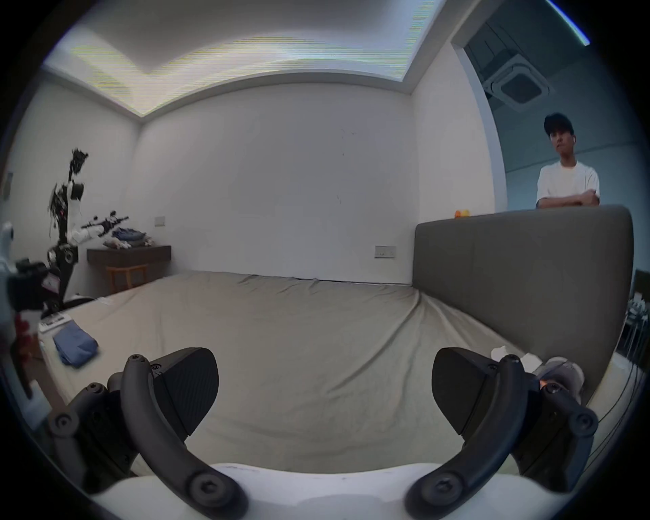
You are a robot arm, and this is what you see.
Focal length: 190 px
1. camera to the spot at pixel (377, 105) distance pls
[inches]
Estimated at 52.6 inches.
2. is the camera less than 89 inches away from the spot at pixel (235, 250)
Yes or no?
yes
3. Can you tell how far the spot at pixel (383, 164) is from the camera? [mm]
Close to 1398 millimetres.
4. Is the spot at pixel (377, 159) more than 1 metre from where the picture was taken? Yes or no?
yes
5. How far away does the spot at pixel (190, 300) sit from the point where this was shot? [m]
I'd say 0.824 metres.
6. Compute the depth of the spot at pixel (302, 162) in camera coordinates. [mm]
Roughly 1401 millimetres.
